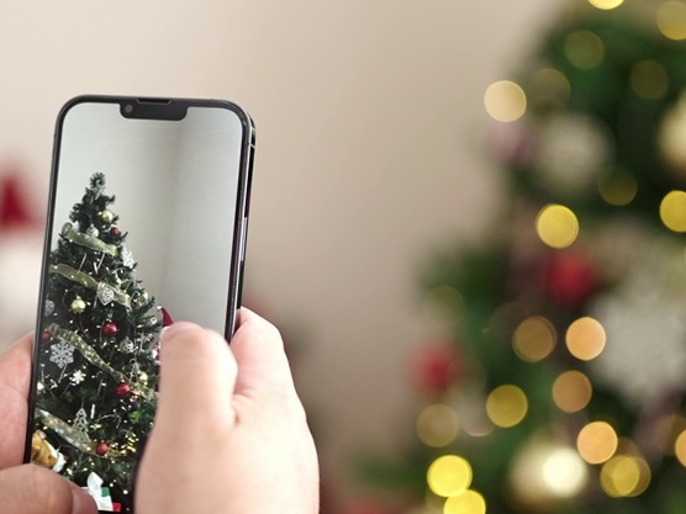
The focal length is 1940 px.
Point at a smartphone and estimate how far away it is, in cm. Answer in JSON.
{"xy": [130, 273], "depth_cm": 72.9}
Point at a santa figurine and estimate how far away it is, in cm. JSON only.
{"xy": [8, 268], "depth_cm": 173.2}
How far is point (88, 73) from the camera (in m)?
1.882
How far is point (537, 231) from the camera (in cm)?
155.3
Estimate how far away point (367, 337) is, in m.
1.991
